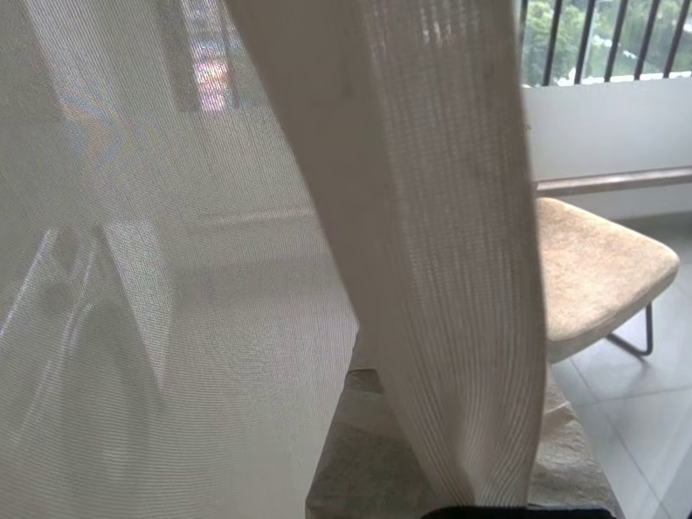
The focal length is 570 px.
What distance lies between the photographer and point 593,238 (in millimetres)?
1706

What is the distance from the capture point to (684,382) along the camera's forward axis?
5.698 ft

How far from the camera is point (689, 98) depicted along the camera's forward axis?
0.39 meters

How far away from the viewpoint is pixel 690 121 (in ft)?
1.30

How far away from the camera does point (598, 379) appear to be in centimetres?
176.1

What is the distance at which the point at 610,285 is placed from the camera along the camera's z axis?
1537 mm

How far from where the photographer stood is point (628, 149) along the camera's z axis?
40.2cm

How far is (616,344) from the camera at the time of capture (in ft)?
6.10

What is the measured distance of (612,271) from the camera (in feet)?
5.18
